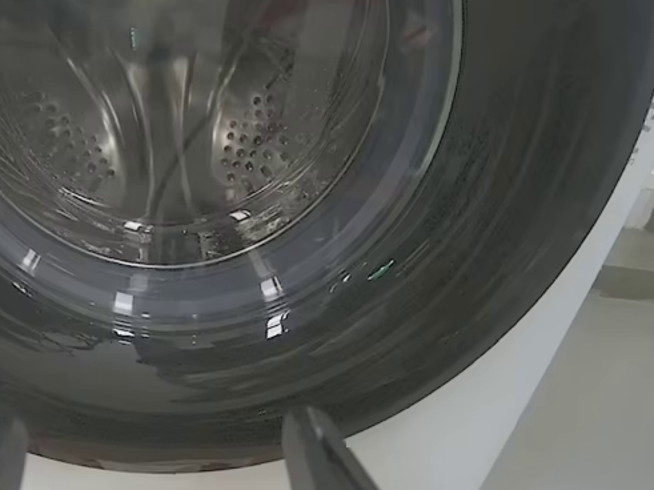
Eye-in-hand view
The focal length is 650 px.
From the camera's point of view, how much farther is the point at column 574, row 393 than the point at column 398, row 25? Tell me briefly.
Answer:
Just about 0.76 meters.
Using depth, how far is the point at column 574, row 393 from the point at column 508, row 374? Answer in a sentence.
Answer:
The distance is about 0.76 meters.
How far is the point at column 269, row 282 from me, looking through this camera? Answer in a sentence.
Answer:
It's 0.44 meters away.
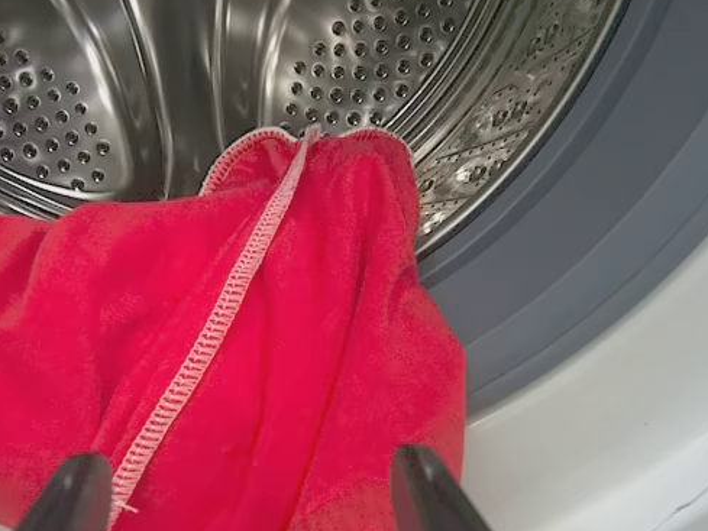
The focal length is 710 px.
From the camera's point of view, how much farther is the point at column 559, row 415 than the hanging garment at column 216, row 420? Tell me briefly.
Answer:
Just about 0.04 meters.
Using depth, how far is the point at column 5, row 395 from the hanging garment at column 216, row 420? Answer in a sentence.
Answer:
The distance is about 0.07 meters.
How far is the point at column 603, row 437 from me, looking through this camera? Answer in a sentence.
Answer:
It's 0.23 meters away.
